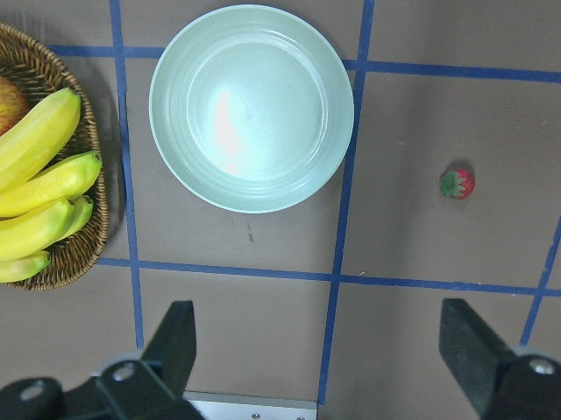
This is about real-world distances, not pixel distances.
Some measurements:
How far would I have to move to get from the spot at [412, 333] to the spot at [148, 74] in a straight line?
41.9 cm

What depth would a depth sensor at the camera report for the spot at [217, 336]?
51.4 cm

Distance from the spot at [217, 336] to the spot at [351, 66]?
35.3 cm

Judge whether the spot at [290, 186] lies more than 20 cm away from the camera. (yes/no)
Yes

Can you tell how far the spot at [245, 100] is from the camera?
40.6 cm

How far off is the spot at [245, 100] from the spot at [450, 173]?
21.9 cm

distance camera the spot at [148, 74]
40.8 cm

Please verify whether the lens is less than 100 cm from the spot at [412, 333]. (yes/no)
Yes

